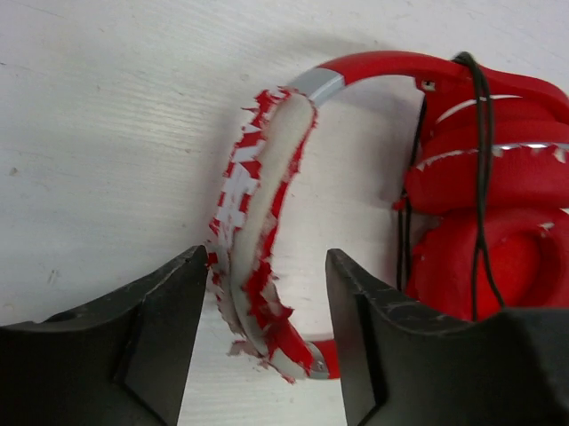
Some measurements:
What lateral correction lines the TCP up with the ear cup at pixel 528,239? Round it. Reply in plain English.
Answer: For the ear cup at pixel 528,239: 14cm to the right.
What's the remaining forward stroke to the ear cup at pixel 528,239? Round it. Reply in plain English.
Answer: 3cm along the approach axis.
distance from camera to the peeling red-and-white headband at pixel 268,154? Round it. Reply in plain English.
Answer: That's 12cm.
